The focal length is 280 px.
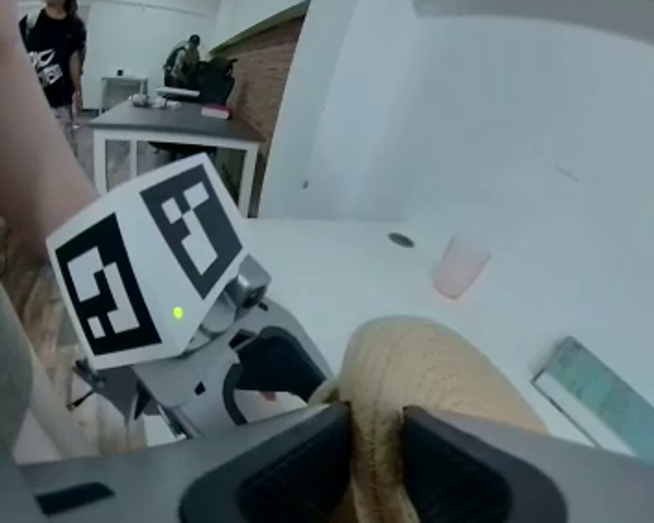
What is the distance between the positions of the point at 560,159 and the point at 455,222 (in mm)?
268

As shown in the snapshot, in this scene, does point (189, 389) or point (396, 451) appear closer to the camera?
point (396, 451)

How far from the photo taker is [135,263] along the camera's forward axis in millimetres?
91

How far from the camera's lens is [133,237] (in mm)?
92

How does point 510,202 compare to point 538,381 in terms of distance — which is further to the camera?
point 510,202

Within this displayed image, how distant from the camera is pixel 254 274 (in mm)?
159

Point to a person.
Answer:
(56, 28)

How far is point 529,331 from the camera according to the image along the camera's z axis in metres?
0.426

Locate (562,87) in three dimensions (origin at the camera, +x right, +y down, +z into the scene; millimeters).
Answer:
(426, -336, 360)

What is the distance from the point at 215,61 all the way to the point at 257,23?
2.659 ft

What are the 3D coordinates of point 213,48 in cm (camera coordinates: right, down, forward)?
(-198.1, -346.7, 392.7)

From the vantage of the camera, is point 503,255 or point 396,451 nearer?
point 396,451

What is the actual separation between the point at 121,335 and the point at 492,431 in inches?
5.28

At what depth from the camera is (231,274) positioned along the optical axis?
0.141 m

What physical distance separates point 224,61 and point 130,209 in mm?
3002

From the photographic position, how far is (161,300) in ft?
0.315

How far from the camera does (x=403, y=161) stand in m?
0.737

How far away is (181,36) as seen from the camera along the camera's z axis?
179.67 inches
